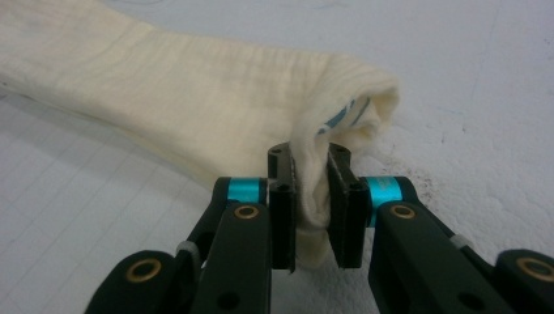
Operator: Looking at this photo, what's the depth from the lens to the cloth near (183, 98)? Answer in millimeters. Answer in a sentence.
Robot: The camera is separated from the cloth near (183, 98) by 127 millimeters.
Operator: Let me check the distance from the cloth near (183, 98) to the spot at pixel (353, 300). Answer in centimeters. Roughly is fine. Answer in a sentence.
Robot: Measured in 3D, the distance from the cloth near (183, 98) to the spot at pixel (353, 300) is 10 centimeters.
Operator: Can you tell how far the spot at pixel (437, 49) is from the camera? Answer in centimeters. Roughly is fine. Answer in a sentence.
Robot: Along the camera's viewing axis, the spot at pixel (437, 49) is 14 centimeters out.
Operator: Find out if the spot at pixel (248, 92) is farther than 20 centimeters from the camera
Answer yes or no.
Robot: No
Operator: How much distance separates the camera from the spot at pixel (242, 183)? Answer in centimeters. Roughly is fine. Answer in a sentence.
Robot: The camera sees the spot at pixel (242, 183) at a depth of 8 centimeters.
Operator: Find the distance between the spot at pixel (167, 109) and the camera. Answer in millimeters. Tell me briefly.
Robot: The spot at pixel (167, 109) sits 124 millimeters from the camera.
